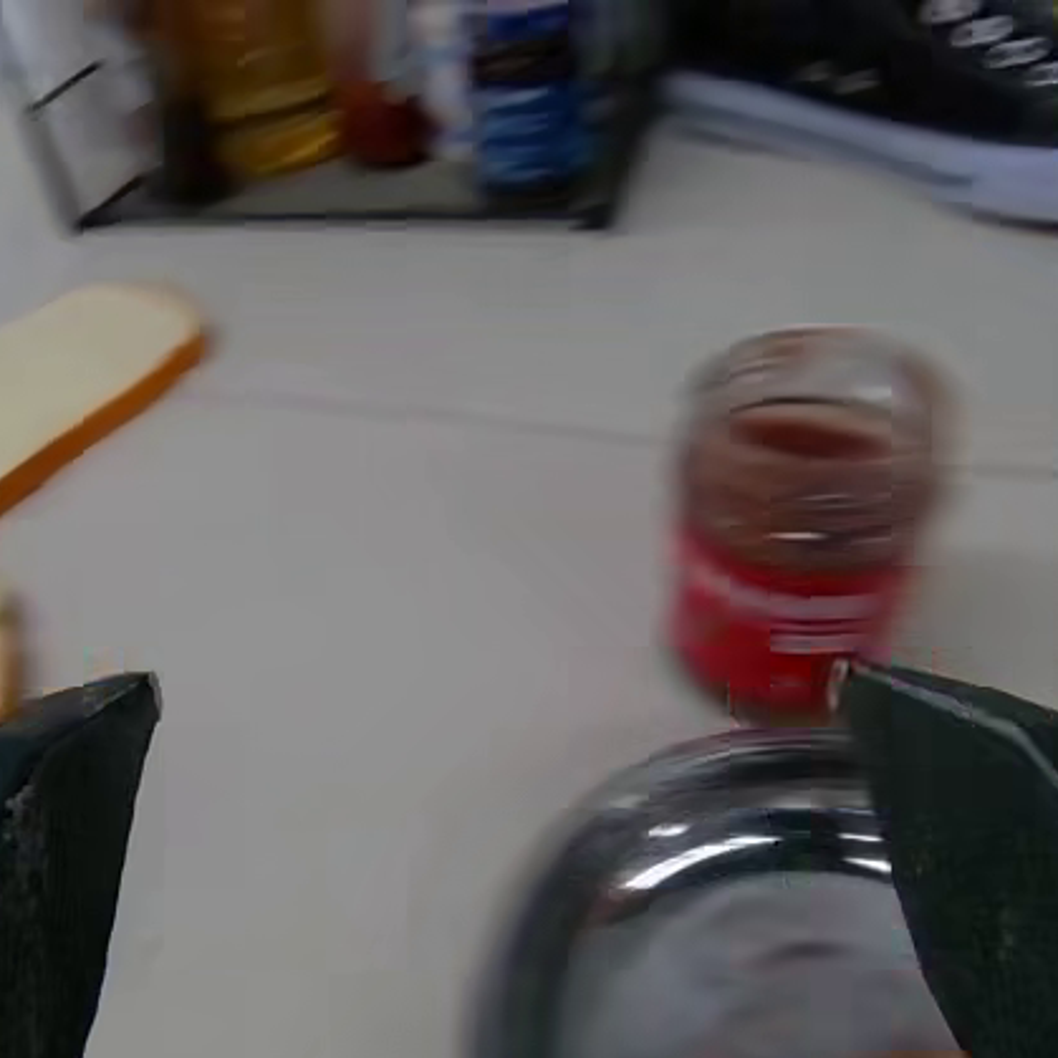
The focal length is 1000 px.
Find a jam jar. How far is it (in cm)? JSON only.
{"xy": [806, 460], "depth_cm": 20.2}
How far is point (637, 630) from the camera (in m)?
0.275
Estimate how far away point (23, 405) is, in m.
0.397
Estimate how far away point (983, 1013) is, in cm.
7.7
